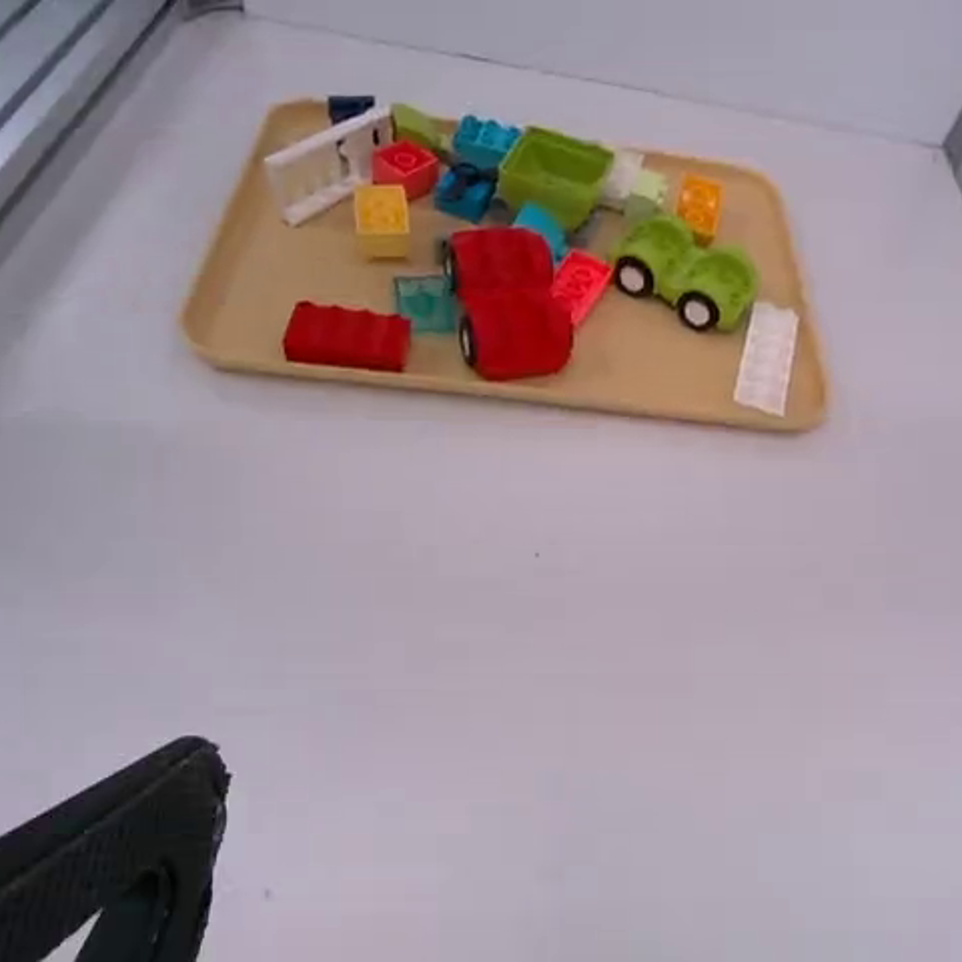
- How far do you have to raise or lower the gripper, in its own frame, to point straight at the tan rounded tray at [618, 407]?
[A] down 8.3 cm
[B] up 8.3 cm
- [A]
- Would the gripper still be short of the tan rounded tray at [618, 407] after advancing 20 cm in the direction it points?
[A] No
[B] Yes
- [B]
